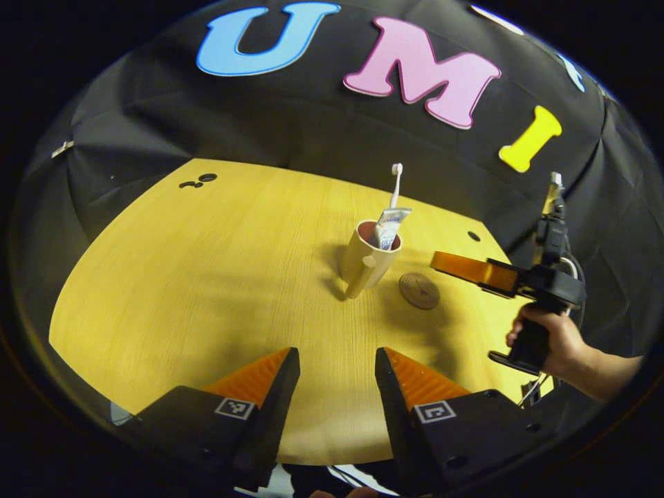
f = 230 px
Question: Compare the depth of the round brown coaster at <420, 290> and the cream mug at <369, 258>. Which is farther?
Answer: The round brown coaster is the farther one.

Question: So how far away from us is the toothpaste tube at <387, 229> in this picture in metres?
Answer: Approximately 0.295 metres.

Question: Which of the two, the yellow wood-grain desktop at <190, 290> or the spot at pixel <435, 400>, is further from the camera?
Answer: The yellow wood-grain desktop at <190, 290> is further away.

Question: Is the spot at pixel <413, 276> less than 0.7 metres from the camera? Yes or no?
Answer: yes

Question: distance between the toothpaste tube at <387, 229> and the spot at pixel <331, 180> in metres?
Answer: Approximately 0.435 metres.

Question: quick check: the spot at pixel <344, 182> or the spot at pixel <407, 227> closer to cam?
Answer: the spot at pixel <407, 227>

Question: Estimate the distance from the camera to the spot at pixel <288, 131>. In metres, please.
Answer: Maybe 0.518 metres.

